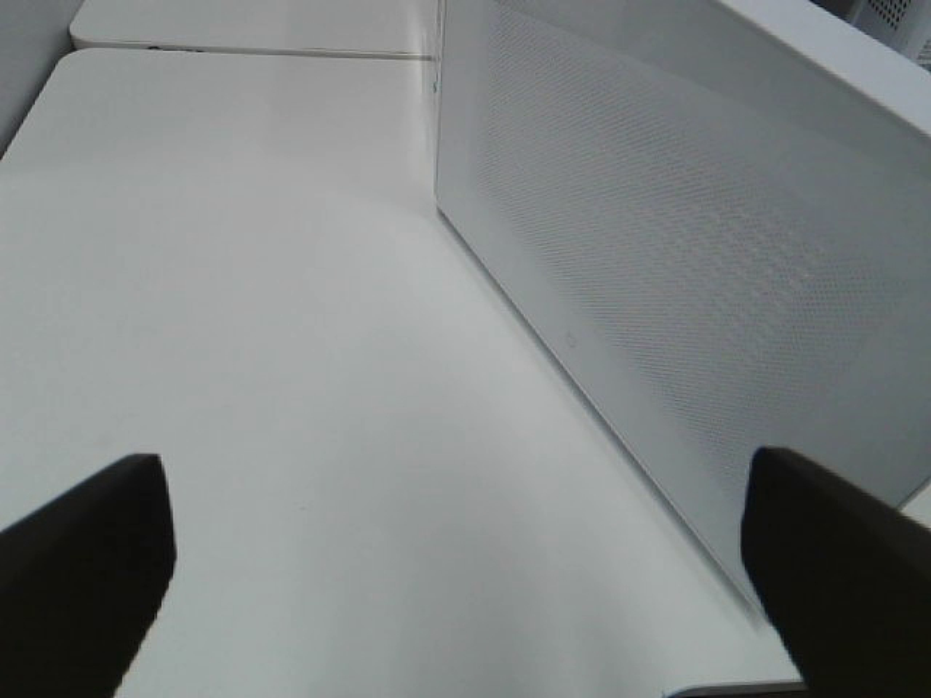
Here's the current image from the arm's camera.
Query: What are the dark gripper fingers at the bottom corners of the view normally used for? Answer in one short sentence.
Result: They are used to grasp and hold objects.
Query: how far ahead of the gripper tips is the spot at (700, 261) along its axis
Result: 19.4 centimetres forward.
Query: The spot at (700, 261) left of the gripper? (Y/N)
Result: N
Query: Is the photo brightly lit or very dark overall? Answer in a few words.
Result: Brightly lit
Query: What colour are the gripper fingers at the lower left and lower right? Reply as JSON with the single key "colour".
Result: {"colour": "black"}
